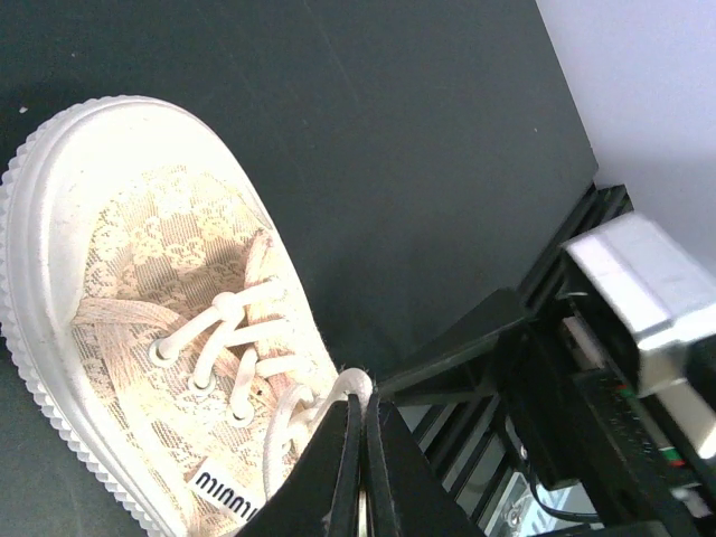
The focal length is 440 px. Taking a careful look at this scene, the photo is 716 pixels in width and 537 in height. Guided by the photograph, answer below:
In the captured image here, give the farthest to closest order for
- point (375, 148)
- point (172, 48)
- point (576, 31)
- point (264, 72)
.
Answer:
point (576, 31) → point (375, 148) → point (264, 72) → point (172, 48)

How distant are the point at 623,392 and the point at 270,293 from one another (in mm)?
135

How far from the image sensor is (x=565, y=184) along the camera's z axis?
456 mm

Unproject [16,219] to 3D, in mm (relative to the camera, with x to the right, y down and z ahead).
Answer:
(-98, -15, 123)

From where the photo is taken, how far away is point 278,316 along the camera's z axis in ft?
0.534

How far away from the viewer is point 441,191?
31.9 cm

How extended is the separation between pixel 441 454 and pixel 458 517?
0.840 feet

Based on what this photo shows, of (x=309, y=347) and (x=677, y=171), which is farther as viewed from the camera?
(x=677, y=171)

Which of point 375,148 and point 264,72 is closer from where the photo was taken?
point 264,72

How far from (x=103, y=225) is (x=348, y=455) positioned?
11.0cm

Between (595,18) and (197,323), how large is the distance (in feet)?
1.833

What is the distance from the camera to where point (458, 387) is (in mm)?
211

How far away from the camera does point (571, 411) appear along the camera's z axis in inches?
6.67

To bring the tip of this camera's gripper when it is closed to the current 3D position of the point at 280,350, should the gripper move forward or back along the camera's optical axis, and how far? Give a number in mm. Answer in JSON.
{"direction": "forward", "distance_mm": 61}

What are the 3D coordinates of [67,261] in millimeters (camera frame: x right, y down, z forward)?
(-85, -3, 127)

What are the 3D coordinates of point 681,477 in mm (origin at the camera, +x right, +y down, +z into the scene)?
(104, 66, 139)

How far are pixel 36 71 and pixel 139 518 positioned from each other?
175mm

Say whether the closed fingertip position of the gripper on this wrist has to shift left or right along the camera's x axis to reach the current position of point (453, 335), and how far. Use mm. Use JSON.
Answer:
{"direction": "right", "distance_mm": 40}

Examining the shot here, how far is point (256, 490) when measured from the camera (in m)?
0.139

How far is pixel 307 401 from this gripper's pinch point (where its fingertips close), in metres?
0.059

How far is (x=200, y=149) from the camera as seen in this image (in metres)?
0.156

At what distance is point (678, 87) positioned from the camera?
0.478m

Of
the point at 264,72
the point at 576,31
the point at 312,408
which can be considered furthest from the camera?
the point at 576,31

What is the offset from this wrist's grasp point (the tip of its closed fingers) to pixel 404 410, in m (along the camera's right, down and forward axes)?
(0.027, 0.052, 0.175)

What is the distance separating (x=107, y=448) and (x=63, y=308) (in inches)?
1.79

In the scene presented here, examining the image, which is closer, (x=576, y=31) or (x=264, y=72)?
(x=264, y=72)

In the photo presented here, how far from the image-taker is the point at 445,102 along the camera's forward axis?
0.337 meters
